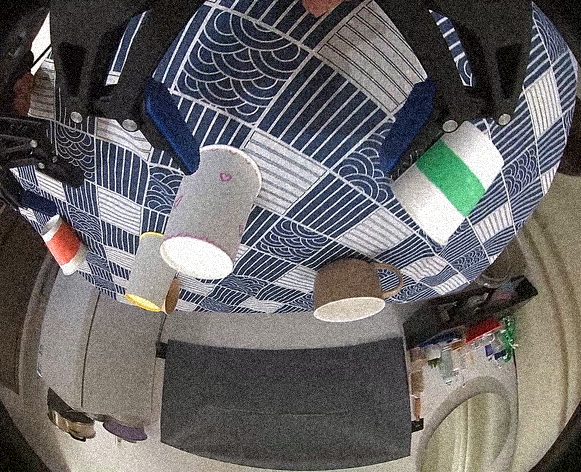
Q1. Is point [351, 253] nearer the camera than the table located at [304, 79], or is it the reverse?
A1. the table located at [304, 79]

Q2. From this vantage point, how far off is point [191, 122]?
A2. 0.152 m

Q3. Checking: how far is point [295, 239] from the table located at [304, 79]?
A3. 0.184 m

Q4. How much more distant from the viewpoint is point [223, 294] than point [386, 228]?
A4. 0.163 m

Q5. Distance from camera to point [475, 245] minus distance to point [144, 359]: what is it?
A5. -0.541 m

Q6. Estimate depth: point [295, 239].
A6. 0.274 m

